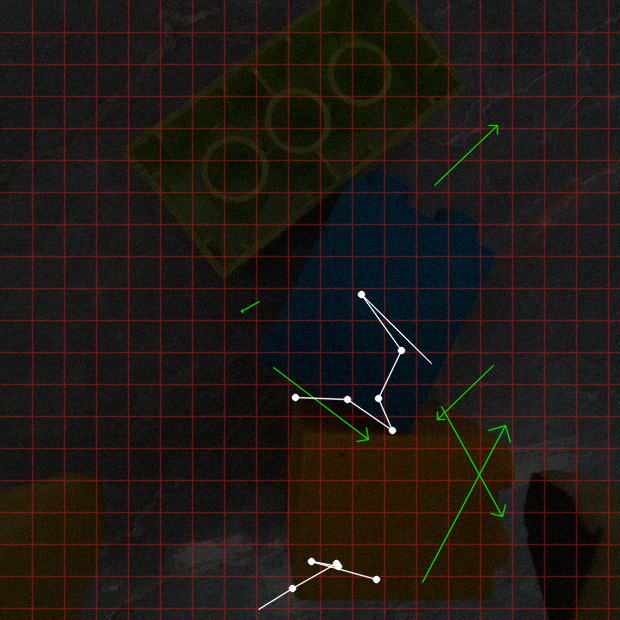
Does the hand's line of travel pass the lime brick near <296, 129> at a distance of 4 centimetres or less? No.
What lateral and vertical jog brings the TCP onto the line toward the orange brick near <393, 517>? 1.6 centimetres to the right / 0.4 centimetres down.
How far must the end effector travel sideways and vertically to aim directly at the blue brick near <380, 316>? 1.3 centimetres to the right / 3.0 centimetres up.
